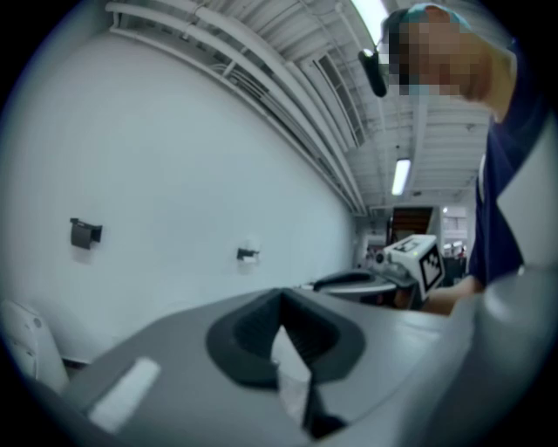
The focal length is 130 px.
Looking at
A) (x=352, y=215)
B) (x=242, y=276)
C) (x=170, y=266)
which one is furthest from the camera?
(x=352, y=215)

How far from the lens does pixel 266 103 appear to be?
1.114 meters

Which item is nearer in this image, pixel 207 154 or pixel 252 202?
pixel 207 154

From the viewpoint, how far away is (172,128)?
2.054 feet

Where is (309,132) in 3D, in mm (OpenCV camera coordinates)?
(361, -1068, 1341)

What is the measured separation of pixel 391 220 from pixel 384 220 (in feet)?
0.991

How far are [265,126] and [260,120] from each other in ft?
0.269

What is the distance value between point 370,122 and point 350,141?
400 millimetres

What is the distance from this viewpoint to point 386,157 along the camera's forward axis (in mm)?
1774

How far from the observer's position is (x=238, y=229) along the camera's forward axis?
41.37 inches

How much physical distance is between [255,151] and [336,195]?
7.238ft

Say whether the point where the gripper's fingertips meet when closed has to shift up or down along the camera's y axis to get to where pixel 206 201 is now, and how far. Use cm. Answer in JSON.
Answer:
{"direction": "up", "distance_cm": 21.0}

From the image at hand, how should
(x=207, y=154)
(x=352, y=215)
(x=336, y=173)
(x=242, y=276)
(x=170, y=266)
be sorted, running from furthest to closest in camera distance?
(x=352, y=215) → (x=336, y=173) → (x=242, y=276) → (x=207, y=154) → (x=170, y=266)

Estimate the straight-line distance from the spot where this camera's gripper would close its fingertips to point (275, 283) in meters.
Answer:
1.379

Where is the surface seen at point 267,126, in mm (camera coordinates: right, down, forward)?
(-133, -1093, 1280)

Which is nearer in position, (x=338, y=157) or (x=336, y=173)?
(x=338, y=157)

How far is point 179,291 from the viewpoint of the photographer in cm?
69.1

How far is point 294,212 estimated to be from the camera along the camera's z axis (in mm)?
1616

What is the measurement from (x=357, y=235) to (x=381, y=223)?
0.982 metres

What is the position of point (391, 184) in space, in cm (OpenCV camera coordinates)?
(260.2, -90.3, 245.6)

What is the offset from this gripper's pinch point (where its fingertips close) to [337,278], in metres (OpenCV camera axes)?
(0.087, 0.035, 0.084)

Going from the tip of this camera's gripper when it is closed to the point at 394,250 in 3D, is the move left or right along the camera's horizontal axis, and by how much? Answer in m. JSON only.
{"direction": "right", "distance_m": 0.175}

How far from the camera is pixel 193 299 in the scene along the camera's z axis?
0.752 metres

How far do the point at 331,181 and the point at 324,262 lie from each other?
1.513 metres

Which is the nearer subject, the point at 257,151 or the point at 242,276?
the point at 242,276

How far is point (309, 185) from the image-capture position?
1.902m

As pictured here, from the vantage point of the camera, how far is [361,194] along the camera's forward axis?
3246mm
